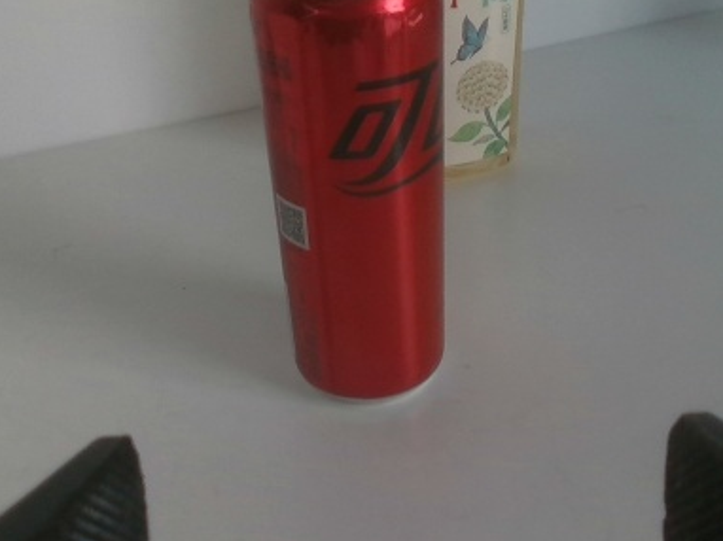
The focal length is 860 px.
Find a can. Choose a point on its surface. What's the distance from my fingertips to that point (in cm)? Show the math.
Where the fingertips would meet: at (410, 491), depth ≈ 11.9 cm
Can: at (360, 163), depth ≈ 24.9 cm
Forward = object depth − fingertip depth = 24.9 − 11.9 = 13.0 cm
Right of the fingertips ≈ -1.0 cm
Down from the fingertips ≈ -6.2 cm
Distance = √(forward² + right² + down²) = √(13.0² + (-1.0)² + (-6.2)²) = 14.4 cm
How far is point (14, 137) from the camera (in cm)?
49.0
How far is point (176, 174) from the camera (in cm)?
47.0
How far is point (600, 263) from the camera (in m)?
0.38
